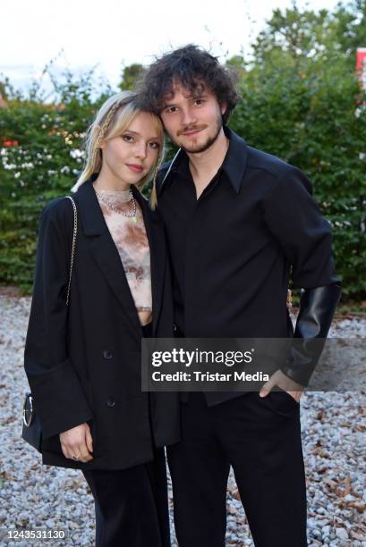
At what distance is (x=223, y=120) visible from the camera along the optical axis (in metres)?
2.29

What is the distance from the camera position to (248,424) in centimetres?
209

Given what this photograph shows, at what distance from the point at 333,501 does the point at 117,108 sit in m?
2.50

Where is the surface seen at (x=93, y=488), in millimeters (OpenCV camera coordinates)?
(-306, 735, 2145)

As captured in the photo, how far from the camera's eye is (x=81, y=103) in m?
8.24

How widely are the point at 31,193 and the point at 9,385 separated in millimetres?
3570

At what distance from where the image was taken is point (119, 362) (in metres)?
2.09

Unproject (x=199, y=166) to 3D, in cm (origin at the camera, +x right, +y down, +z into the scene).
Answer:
(6, -37, 220)

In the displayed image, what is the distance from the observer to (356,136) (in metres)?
7.45

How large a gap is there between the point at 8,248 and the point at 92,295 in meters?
6.99

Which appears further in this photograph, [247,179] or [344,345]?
[344,345]

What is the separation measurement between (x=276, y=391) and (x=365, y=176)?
5.69 metres

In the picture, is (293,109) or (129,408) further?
(293,109)

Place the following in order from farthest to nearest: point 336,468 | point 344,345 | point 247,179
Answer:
1. point 344,345
2. point 336,468
3. point 247,179

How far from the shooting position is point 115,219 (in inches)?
86.1

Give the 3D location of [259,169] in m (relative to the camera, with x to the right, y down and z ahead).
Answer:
(0.25, -0.35, 2.09)

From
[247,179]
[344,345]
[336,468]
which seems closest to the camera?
[247,179]

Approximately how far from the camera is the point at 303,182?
84.0 inches

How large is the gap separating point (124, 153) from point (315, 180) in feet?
18.3

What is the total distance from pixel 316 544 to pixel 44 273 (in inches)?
80.7

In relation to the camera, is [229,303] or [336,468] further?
[336,468]

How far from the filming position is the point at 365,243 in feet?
24.6

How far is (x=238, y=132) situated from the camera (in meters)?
7.53
